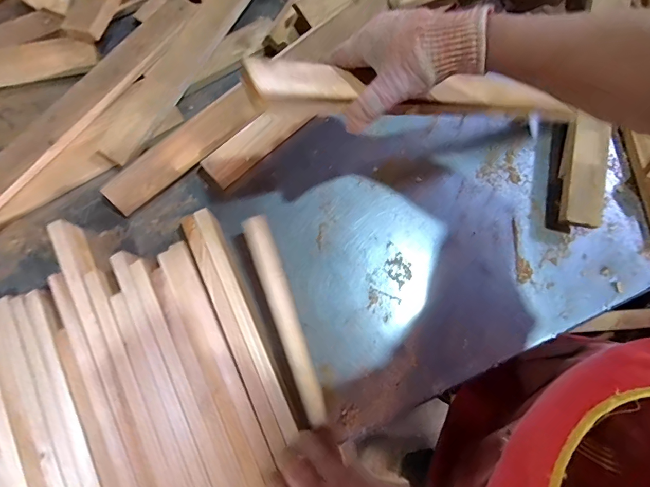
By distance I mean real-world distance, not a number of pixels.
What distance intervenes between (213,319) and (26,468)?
0.277 meters

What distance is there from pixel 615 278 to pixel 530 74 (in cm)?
39.1

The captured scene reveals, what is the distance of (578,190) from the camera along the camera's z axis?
0.562 m

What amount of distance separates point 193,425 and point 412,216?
0.412 m

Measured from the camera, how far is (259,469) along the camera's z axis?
0.465 m

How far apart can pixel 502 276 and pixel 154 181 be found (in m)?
0.528

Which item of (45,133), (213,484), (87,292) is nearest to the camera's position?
(213,484)

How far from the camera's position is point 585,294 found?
1.875 feet

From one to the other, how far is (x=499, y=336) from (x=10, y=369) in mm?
642

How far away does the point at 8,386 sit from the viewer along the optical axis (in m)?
0.483

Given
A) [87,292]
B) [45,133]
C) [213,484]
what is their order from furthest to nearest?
[45,133] → [87,292] → [213,484]

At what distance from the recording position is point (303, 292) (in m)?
0.568

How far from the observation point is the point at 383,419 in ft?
1.711

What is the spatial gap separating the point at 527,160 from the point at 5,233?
805mm

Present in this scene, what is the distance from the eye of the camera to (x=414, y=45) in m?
0.350

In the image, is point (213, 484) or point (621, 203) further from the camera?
point (621, 203)

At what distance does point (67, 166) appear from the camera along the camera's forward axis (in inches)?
22.98

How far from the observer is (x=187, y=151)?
57.0cm

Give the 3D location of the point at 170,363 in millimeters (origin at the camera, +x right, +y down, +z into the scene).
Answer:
(-194, 151, 490)

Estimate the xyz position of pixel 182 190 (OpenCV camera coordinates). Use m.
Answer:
(-0.216, -0.081, 0.591)

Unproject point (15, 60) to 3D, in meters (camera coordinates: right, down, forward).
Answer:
(-0.495, -0.292, 0.623)

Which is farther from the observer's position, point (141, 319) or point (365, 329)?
point (365, 329)

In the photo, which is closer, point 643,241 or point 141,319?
point 141,319
